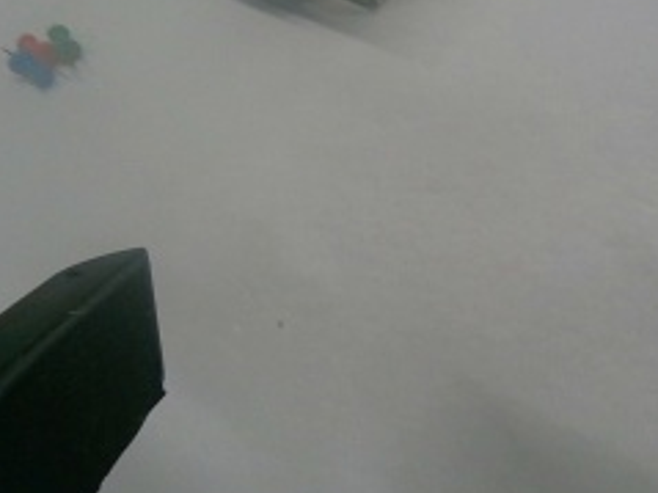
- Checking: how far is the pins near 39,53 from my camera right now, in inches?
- 8.8in.
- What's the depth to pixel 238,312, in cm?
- 16.5cm.
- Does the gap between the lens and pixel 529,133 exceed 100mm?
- Yes.
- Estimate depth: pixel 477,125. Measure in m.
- 0.183m.
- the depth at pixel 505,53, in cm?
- 19.6cm.
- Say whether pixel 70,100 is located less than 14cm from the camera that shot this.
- No.
